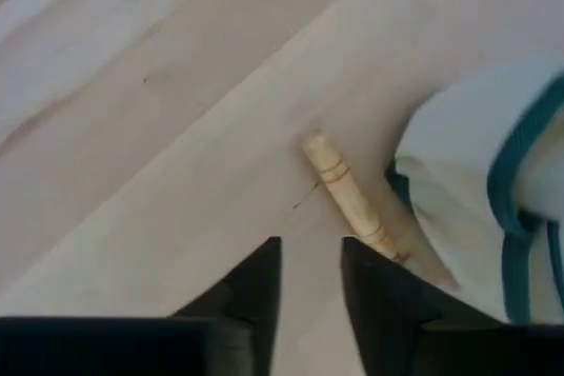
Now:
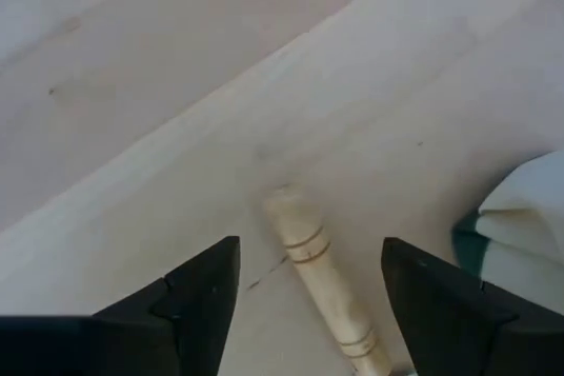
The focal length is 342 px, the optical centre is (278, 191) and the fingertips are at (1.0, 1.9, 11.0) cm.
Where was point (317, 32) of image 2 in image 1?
[319, 19]
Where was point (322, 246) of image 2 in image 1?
[344, 170]
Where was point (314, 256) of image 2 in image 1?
[339, 176]
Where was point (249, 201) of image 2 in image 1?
[290, 144]
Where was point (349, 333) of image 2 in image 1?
[367, 227]
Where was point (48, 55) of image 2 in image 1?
[141, 52]
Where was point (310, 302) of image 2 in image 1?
[337, 211]
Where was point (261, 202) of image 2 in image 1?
[299, 143]
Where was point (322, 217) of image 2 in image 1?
[341, 149]
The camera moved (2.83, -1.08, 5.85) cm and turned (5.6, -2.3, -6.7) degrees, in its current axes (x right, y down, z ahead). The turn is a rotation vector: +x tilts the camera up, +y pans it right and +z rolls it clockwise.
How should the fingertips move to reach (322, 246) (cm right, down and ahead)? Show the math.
In image 1: (344, 170)
Lens distortion: small
With the camera's turn undone = (344, 170) rotated by (-5.6, 2.3, 6.7) degrees = (358, 212)
Parallax in x = 358 - 322 = 36 px
Pixels from centre = 358 - 278 = 80 px
Depth = (focal length * move right - pixels from centre * move ahead) / parallax = (342 * 2.83 - 80 * 5.85) / 36 = (967.86 - 468) / 36 = 499.86 / 36 = 13.9 cm
Right of the camera = (x - centre x) * depth / focal length = (322 - 278) * 13.9 / 342 = 1.8 cm
Down from the camera = (y - centre y) * depth / focal length = (246 - 191) * 13.9 / 342 = 2.2 cm
From the fingertips = (right, down, depth) - fingertips = (1.8, 2.2, 13.9) - (1.0, 1.9, 11.0) = (0.8, 0.3, 2.9) cm
Between the fingers? no
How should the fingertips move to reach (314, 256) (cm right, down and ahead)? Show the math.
In image 1: (339, 176)
Lens distortion: small
With the camera's turn undone = (339, 176) rotated by (-5.6, 2.3, 6.7) degrees = (353, 218)
Parallax in x = 353 - 314 = 39 px
Pixels from centre = 353 - 278 = 75 px
Depth = (focal length * move right - pixels from centre * move ahead) / parallax = (342 * 2.83 - 75 * 5.85) / 39 = (967.86 - 438.75) / 39 = 529.11 / 39 = 13.6 cm
Right of the camera = (x - centre x) * depth / focal length = (314 - 278) * 13.6 / 342 = 1.4 cm
Down from the camera = (y - centre y) * depth / focal length = (256 - 191) * 13.6 / 342 = 2.6 cm
From the fingertips = (right, down, depth) - fingertips = (1.4, 2.6, 13.6) - (1.0, 1.9, 11.0) = (0.4, 0.7, 2.6) cm
Between the fingers? no
